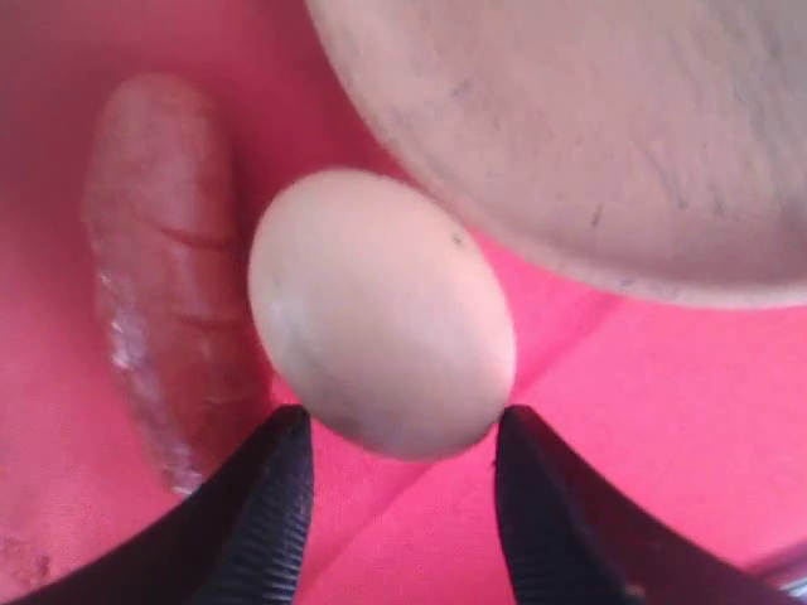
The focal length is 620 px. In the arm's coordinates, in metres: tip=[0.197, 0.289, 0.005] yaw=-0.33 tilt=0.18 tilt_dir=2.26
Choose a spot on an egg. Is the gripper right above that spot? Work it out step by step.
Egg: at (380, 316)
Where the gripper would land: (409, 452)
Offset right in the image ≈ -0.004 m
Offset up in the image ≈ 0.031 m
Image right, in the arm's axes = (cos(yaw), sin(yaw)) = (cos(-0.33), sin(-0.33)) = (0.946, -0.324)
Image up, in the arm's axes = (-sin(yaw), cos(yaw)) = (0.324, 0.946)
Move = offset right * image right + offset up * image up = -0.004 * (0.946, -0.324) + 0.031 * (0.324, 0.946) = (0.006, 0.031) m
Goal = tip + move = (0.197, 0.289) + (0.006, 0.031) = (0.203, 0.320) m
Length of the move = sqrt(0.006^2 + 0.031^2) = 0.032 m
Lined up (within 0.02 m)? 0.032 >= 0.02, so no
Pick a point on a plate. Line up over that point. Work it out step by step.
Plate: at (593, 140)
Where the gripper would land: (409, 452)
Offset right in the image ≈ 0.031 m
Offset up in the image ≈ 0.059 m
Image right, in the arm's axes = (cos(yaw), sin(yaw)) = (cos(-0.33), sin(-0.33)) = (0.946, -0.324)
Image up, in the arm's axes = (-sin(yaw), cos(yaw)) = (0.324, 0.946)
Move = offset right * image right + offset up * image up = 0.031 * (0.946, -0.324) + 0.059 * (0.324, 0.946) = (0.048, 0.046) m
Goal = tip + move = (0.197, 0.289) + (0.048, 0.046) = (0.245, 0.335) m
Length of the move = sqrt(0.048^2 + 0.046^2) = 0.066 m
Already lined up (within 0.02 m)? 0.066 >= 0.02, so no
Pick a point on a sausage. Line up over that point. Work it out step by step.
Sausage: at (158, 304)
Where the gripper would land: (409, 452)
Offset right in the image ≈ -0.049 m
Offset up in the image ≈ 0.026 m
Image right, in the arm's axes = (cos(yaw), sin(yaw)) = (cos(-0.33), sin(-0.33)) = (0.946, -0.324)
Image up, in the arm's axes = (-sin(yaw), cos(yaw)) = (0.324, 0.946)
Move = offset right * image right + offset up * image up = -0.049 * (0.946, -0.324) + 0.026 * (0.324, 0.946) = (-0.038, 0.040) m
Goal = tip + move = (0.197, 0.289) + (-0.038, 0.040) = (0.159, 0.329) m
Length of the move = sqrt((-0.038)^2 + 0.040^2) = 0.055 m
Already lined up (within 0.02 m)? 0.055 >= 0.02, so no
